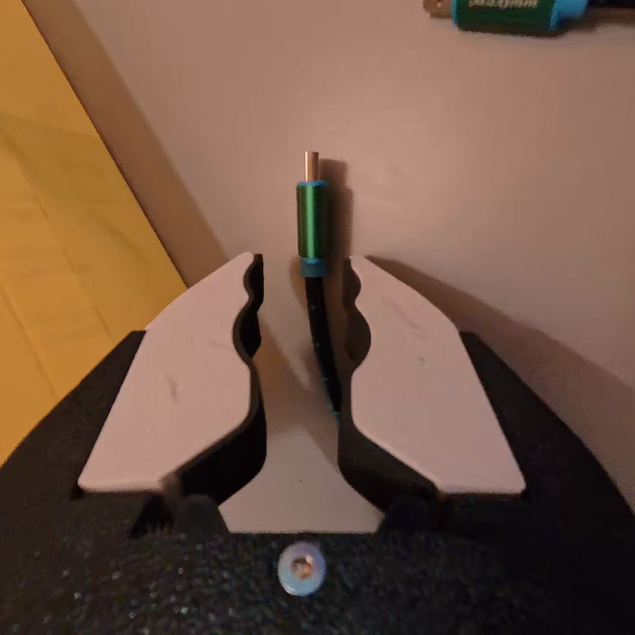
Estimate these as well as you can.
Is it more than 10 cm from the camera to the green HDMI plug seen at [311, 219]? Yes.
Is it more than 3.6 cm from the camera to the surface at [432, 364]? Yes.
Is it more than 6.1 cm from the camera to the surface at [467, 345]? Yes.
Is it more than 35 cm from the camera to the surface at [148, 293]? No.
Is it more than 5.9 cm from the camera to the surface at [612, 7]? Yes.
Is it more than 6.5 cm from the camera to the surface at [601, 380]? Yes.
